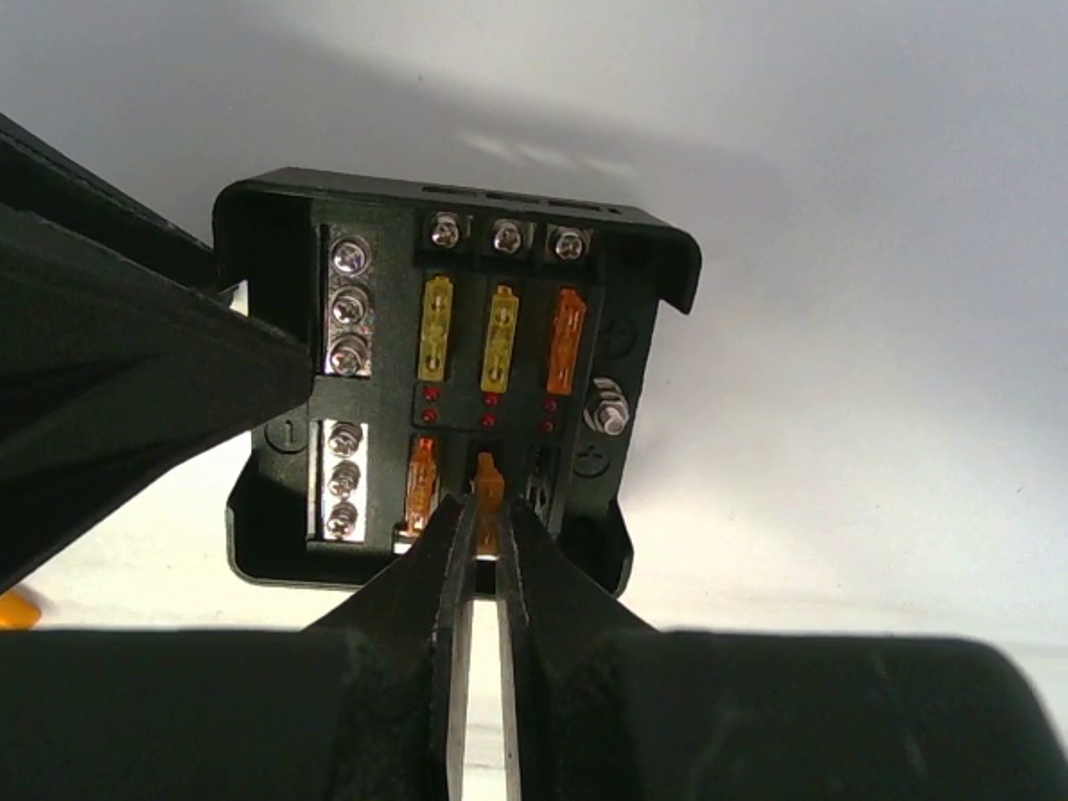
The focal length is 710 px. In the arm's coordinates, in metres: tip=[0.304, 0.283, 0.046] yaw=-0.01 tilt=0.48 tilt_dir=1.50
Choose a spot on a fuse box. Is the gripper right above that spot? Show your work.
Fuse box: at (460, 376)
Spot straight below the gripper: (472, 512)
Gap right in the picture ~ -0.001 m
Gap up in the picture ~ 0.029 m
Picture right, in the arm's axes = (cos(yaw), sin(yaw)) = (cos(-0.01), sin(-0.01)) = (1.000, -0.010)
Picture up, in the arm's axes = (-sin(yaw), cos(yaw)) = (0.010, 1.000)
Move = gap right * picture right + gap up * picture up = -0.001 * (1.000, -0.010) + 0.029 * (0.010, 1.000) = (-0.001, 0.029) m
New position = tip + move = (0.304, 0.283) + (-0.001, 0.029) = (0.303, 0.312) m
Length of the move = sqrt((-0.001)**2 + 0.029**2) = 0.029 m
Lined up (within 0.02 m)? 0.029 >= 0.02, so no
